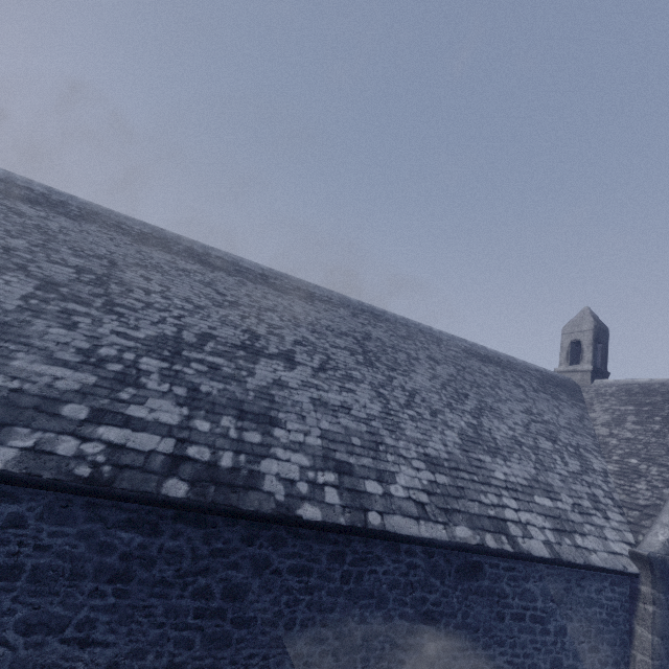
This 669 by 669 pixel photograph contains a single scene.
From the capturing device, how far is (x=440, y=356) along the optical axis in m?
12.4

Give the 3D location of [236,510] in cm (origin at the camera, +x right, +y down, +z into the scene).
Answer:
(-141, 255, 484)

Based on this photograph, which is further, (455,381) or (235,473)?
(455,381)

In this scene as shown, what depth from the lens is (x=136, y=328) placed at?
23.2 feet

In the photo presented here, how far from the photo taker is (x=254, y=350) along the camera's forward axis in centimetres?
809

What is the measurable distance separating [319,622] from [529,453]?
7.20 meters

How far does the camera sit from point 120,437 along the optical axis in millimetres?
4980

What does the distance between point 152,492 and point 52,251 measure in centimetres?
713

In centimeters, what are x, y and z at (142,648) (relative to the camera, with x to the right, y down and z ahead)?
(-252, 413, 439)

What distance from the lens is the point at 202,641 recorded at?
4625mm

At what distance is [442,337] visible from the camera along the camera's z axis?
1433 centimetres

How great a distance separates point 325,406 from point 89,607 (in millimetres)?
4710

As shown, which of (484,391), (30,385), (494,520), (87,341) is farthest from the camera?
(484,391)

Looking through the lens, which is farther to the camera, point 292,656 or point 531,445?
point 531,445

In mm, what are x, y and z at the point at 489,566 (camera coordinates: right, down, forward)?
(2931, 4372, 6316)

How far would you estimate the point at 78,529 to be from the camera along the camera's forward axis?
4.36 meters

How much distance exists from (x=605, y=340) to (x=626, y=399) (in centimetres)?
463

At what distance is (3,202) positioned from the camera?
9.10 metres

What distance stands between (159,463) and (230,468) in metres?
1.03

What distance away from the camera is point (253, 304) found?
33.0ft

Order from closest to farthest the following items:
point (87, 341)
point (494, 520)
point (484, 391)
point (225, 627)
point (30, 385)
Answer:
point (225, 627)
point (30, 385)
point (87, 341)
point (494, 520)
point (484, 391)

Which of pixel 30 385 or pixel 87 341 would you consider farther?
pixel 87 341

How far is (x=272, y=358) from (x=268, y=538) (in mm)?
3991
